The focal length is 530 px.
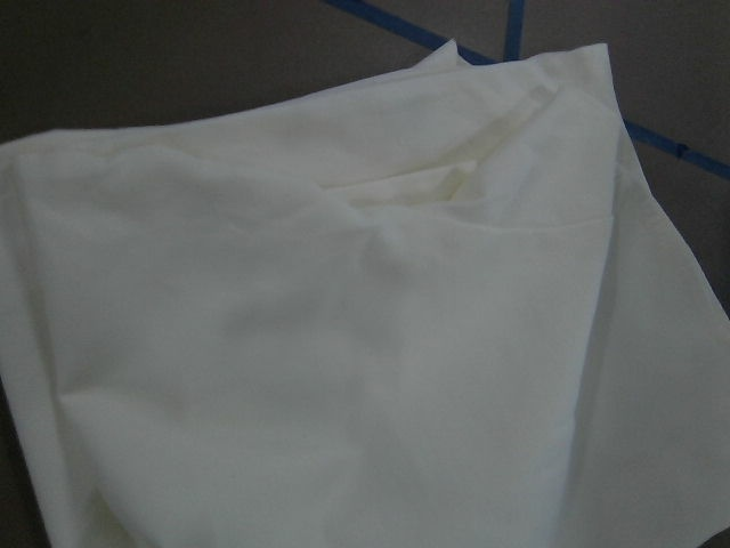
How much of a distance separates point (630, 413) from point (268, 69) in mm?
247

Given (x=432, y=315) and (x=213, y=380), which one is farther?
(x=432, y=315)

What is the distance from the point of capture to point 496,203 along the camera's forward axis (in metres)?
0.256

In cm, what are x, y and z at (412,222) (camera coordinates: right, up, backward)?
(2.1, 2.4, -23.3)

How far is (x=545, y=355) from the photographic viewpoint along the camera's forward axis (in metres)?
0.258

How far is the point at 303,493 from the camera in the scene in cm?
20.3

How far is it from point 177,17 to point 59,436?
0.169m

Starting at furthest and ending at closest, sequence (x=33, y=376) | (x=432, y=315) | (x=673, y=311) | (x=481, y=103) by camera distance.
(x=673, y=311) > (x=481, y=103) > (x=432, y=315) > (x=33, y=376)

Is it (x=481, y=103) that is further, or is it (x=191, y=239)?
(x=481, y=103)

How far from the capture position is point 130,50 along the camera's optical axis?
8.29 inches

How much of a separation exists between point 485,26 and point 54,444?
27.6 centimetres

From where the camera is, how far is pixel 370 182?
237 millimetres

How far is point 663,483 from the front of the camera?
275 millimetres

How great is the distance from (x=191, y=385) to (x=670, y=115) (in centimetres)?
32.3

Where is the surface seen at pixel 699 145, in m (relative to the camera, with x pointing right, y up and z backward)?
(0.214, 0.084, -0.339)

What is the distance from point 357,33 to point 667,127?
20.8 centimetres

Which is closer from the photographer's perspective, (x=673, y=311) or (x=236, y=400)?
(x=236, y=400)

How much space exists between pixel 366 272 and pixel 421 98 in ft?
0.295

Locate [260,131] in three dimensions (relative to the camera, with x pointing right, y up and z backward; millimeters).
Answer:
(-43, 60, -219)

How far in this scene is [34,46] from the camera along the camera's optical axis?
19.7cm

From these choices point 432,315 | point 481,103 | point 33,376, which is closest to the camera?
point 33,376

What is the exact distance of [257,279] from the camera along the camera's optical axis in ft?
0.678

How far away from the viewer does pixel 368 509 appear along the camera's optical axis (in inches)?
8.40
